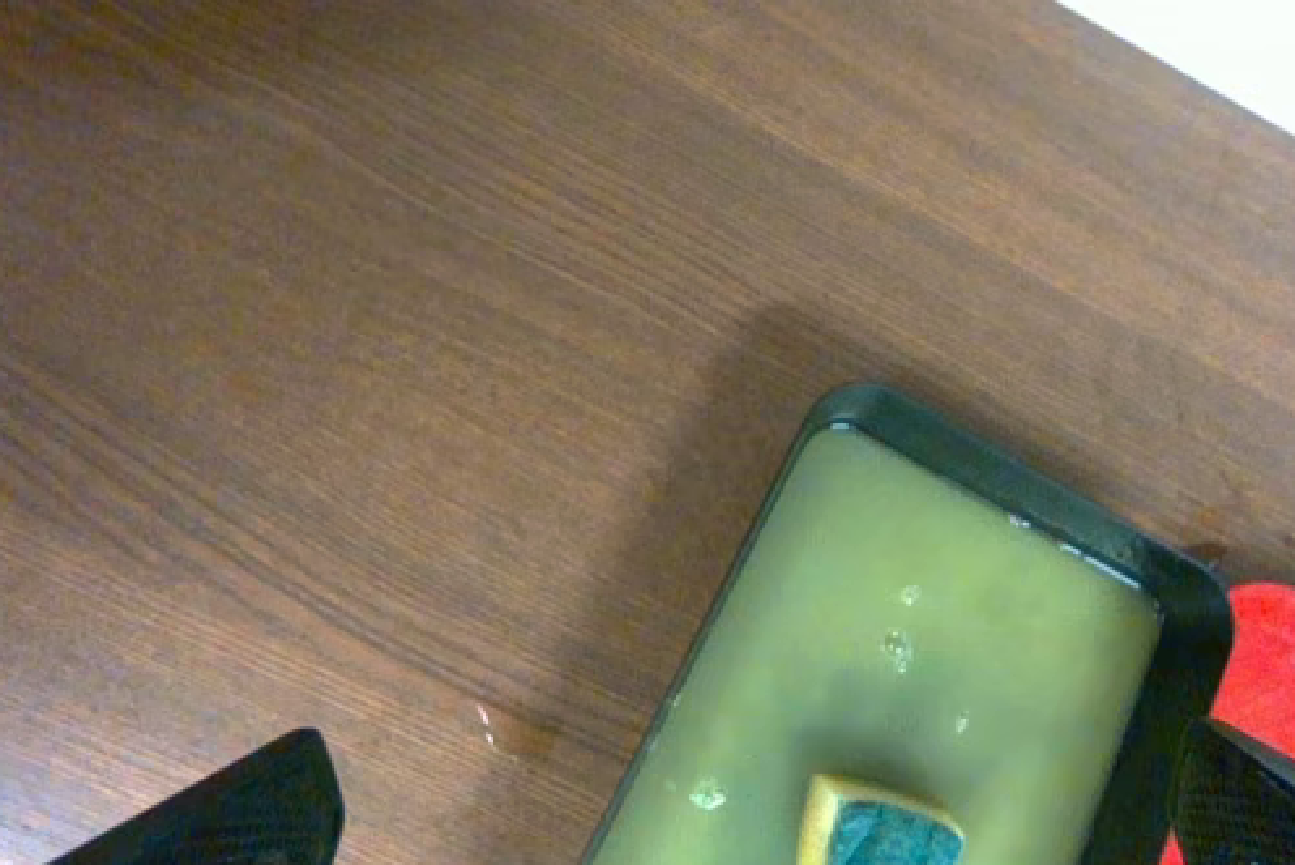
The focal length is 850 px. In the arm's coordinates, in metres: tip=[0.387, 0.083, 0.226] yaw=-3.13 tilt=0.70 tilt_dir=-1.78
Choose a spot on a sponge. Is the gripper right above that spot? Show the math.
Sponge: pixel (878, 837)
Going straight down, the gripper lands at: (648, 698)
Error right in the picture ≈ 0.080 m
Error up in the picture ≈ -0.046 m
Picture right, in the arm's axes = (cos(yaw), sin(yaw)) = (cos(-3.13), sin(-3.13)) = (-1.000, -0.012)
Picture up, in the arm's axes = (-sin(yaw), cos(yaw)) = (0.012, -1.000)
Move = error right · picture right + error up · picture up = 0.080 · (-1.000, -0.012) + (-0.046) · (0.012, -1.000) = (-0.081, 0.045) m
Goal = tip + move = (0.387, 0.083) + (-0.081, 0.045) = (0.306, 0.128) m
Distance to move = √((-0.081)² + 0.045²) = 0.093 m
Lined up (within 0.02 m)? 0.093 ≥ 0.02, so no
